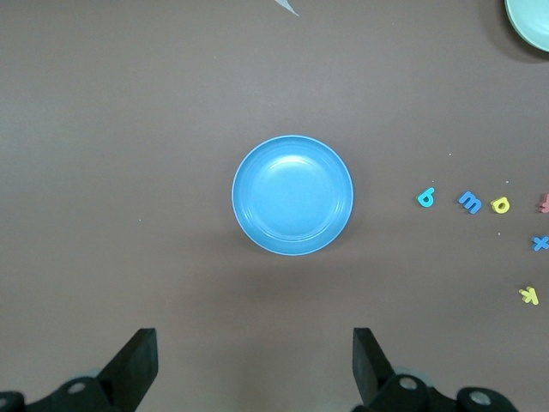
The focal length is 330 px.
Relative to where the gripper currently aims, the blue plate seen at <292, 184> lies 1.4 inches to the right and 2.7 inches up.
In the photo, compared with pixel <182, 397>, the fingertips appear higher.
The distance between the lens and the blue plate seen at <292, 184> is 21.9 inches.
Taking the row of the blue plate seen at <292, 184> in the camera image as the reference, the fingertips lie below it.
